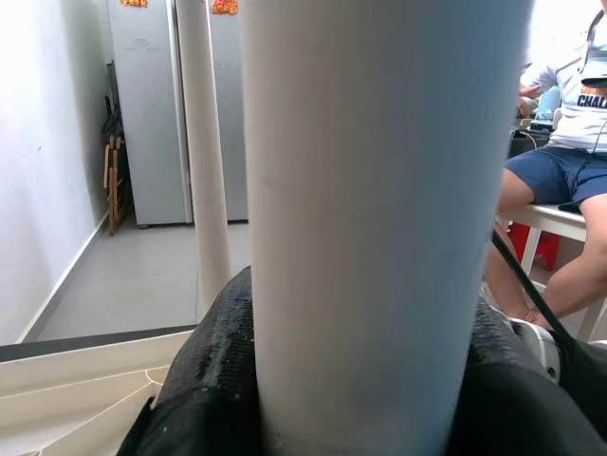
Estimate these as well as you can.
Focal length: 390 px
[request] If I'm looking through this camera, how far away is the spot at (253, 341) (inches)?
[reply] Approximately 2.5 in.
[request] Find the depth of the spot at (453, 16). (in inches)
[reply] Approximately 1.8 in.
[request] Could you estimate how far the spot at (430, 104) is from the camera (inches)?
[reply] Approximately 1.9 in.
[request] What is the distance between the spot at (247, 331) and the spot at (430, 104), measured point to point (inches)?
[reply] Approximately 1.8 in.
